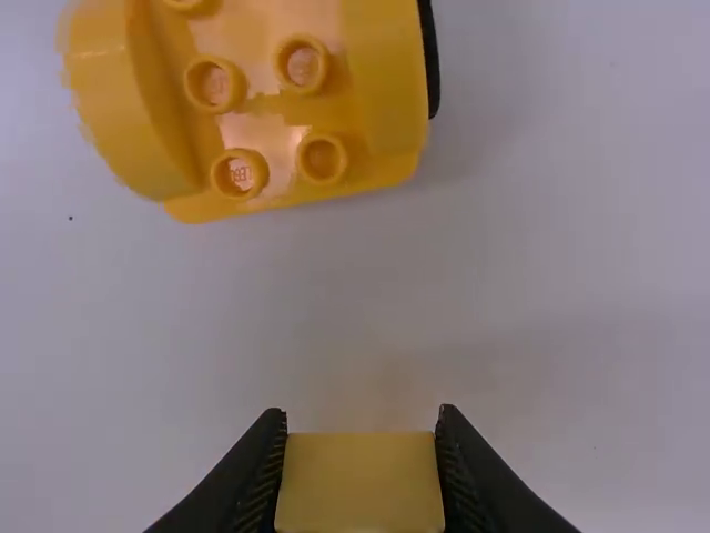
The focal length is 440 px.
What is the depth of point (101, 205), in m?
0.10
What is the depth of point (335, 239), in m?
0.10
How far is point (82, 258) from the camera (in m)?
0.11
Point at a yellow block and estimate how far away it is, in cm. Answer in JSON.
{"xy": [361, 484], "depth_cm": 8.2}
